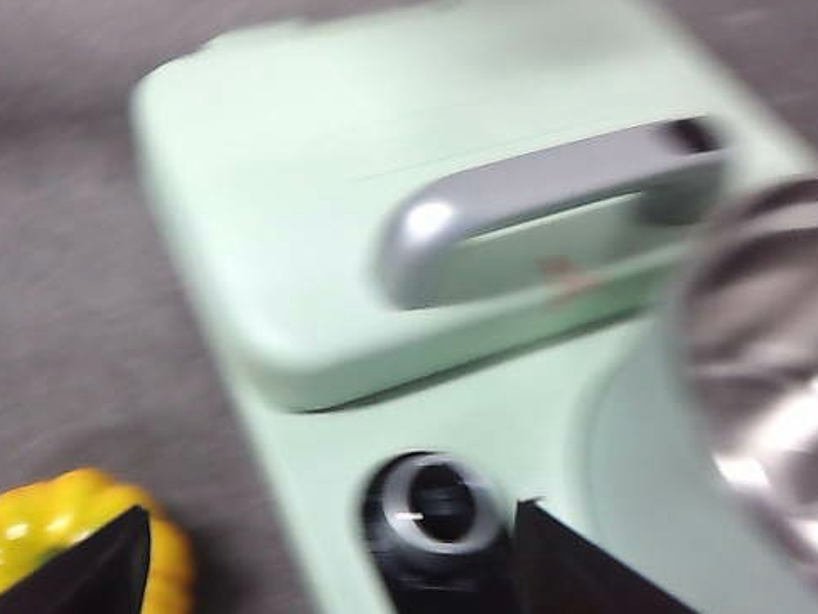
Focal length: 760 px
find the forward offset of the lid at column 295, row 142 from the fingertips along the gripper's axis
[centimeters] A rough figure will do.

20 centimeters

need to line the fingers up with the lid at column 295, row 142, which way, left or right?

left

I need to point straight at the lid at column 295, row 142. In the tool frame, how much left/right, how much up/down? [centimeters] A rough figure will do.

1 centimeter left / 4 centimeters up

